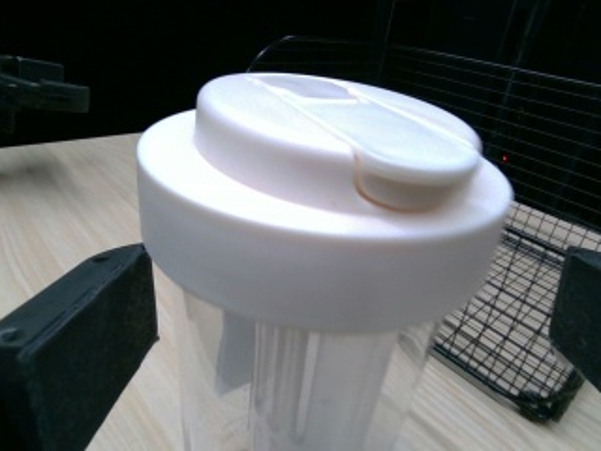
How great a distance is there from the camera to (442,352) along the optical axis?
0.861 feet

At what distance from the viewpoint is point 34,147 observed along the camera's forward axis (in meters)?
0.505

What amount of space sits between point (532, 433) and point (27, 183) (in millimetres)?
482

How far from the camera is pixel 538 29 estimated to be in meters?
1.661

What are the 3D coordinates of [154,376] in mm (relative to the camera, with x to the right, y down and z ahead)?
(-83, 86, 235)

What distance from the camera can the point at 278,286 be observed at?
0.066 meters

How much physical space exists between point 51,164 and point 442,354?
453 mm

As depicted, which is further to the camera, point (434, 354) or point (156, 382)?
point (434, 354)

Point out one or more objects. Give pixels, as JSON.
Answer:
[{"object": "white lid", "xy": [322, 185]}]

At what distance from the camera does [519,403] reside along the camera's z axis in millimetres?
232

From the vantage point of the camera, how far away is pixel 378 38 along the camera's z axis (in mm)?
1541

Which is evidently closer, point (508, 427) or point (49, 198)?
point (508, 427)

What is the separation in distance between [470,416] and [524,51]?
189.4cm

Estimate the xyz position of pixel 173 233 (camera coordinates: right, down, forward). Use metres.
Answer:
(-0.022, 0.001, 0.073)

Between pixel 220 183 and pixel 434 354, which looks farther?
pixel 434 354

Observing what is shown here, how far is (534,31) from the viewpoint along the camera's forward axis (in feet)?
5.453

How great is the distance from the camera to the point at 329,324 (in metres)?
0.068
